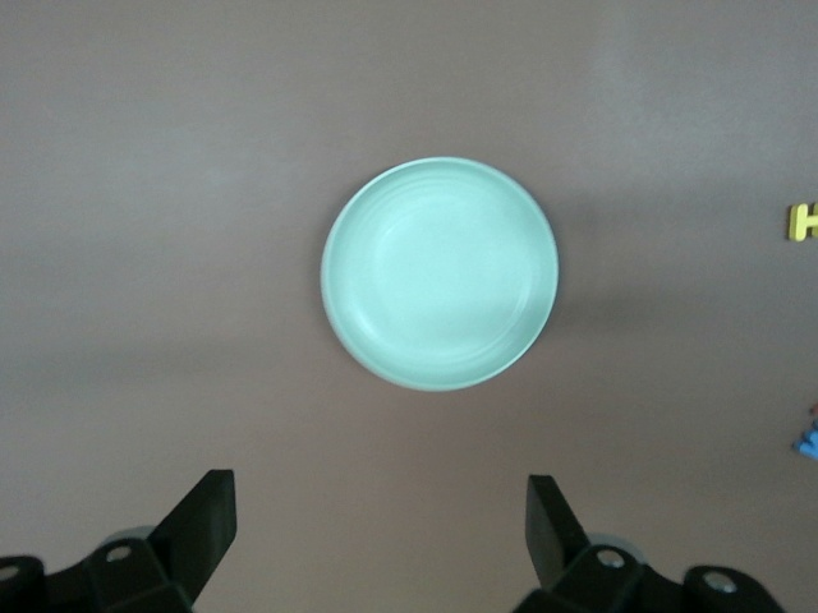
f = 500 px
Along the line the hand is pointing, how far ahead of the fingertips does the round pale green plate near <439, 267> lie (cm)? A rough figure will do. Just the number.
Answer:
29
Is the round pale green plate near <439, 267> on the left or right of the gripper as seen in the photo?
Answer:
right
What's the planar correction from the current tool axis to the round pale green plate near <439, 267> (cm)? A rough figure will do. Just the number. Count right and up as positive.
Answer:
(3, 8)
